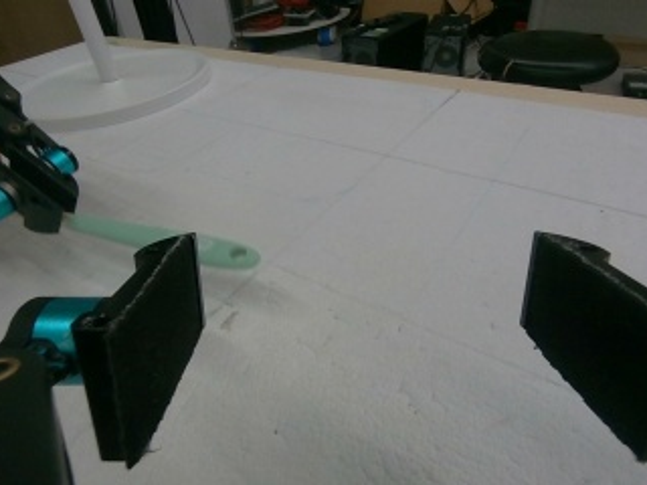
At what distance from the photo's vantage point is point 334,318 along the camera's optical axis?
0.627 ft

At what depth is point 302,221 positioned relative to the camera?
9.83 inches

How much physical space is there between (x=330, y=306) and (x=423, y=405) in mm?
60

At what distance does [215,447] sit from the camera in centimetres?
15.0

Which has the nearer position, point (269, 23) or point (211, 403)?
point (211, 403)

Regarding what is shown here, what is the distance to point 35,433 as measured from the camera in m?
0.047

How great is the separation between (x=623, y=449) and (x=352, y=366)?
0.297ft

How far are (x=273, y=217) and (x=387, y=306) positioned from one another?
9.4 centimetres

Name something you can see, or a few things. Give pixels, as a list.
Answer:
- handle (219, 251)

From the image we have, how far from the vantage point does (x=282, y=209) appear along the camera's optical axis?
0.858 feet

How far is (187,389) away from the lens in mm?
170

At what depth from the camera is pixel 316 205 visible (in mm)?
261

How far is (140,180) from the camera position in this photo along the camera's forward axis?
0.999ft

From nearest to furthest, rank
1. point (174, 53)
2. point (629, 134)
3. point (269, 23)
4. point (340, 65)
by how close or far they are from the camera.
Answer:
point (629, 134) < point (340, 65) < point (174, 53) < point (269, 23)

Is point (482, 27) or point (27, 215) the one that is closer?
point (27, 215)

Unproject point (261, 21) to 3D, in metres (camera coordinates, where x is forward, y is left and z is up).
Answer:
(2.267, 0.321, 1.150)

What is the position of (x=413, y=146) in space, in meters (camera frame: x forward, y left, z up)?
(0.308, -0.063, 0.067)

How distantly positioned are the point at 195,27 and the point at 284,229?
6.421ft
